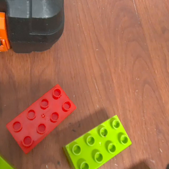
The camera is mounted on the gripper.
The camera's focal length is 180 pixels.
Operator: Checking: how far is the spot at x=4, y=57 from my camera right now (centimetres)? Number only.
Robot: 20.4
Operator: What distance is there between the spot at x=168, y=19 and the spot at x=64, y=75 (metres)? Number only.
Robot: 0.202
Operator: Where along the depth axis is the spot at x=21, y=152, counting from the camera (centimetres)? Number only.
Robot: 18.2
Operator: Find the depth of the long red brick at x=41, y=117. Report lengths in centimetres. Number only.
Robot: 17.8
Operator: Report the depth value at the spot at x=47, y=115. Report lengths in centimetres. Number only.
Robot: 18.0
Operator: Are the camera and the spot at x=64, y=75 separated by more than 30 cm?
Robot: no
